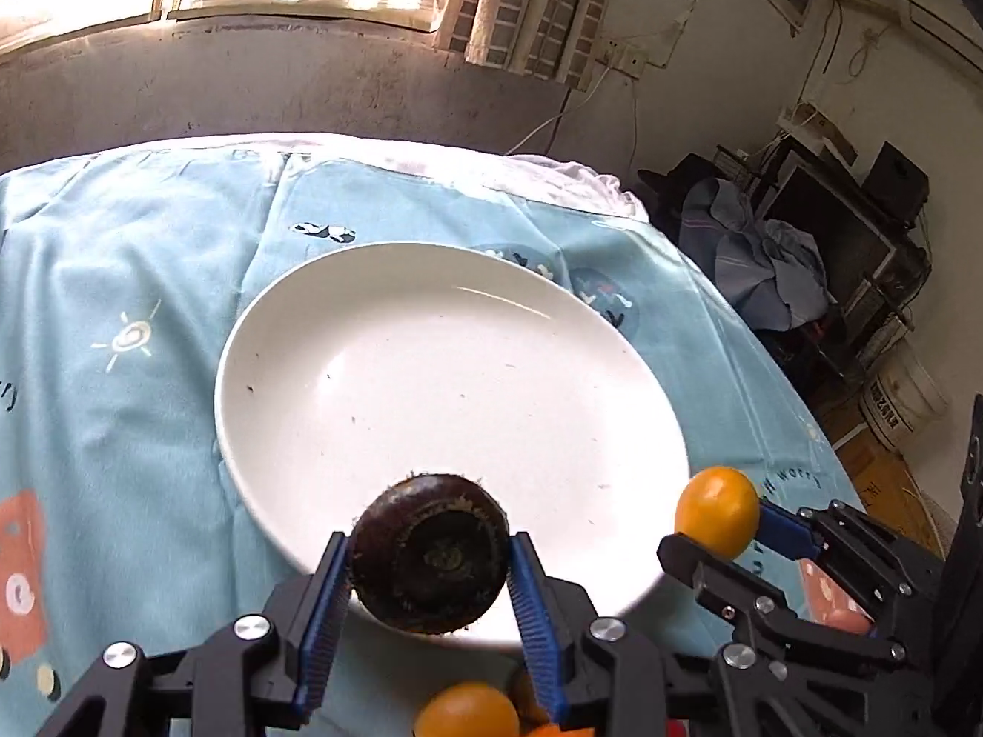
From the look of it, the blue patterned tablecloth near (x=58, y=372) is 18.3 centimeters from the camera.
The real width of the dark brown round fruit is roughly 4.0 centimeters.
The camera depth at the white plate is 25.9 centimeters.
